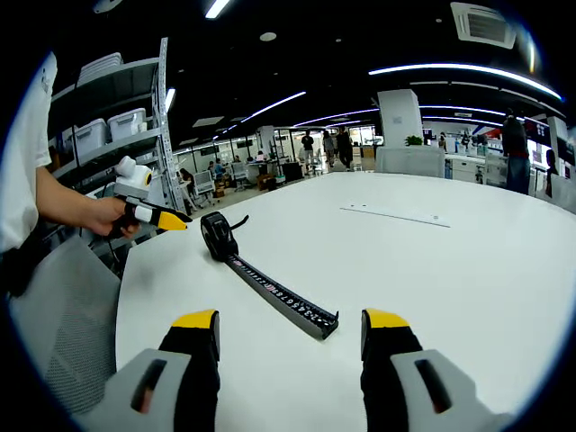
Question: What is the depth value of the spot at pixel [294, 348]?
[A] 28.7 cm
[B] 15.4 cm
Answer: B

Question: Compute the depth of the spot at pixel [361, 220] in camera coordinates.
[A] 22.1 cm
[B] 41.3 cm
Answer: B

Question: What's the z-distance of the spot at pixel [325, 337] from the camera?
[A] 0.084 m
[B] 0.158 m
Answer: B

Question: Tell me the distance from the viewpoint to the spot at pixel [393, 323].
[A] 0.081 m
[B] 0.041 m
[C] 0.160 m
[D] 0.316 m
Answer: A

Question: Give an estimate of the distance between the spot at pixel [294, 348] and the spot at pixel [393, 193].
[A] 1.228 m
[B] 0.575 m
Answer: B

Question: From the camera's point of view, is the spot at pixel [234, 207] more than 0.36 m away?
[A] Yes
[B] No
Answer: A

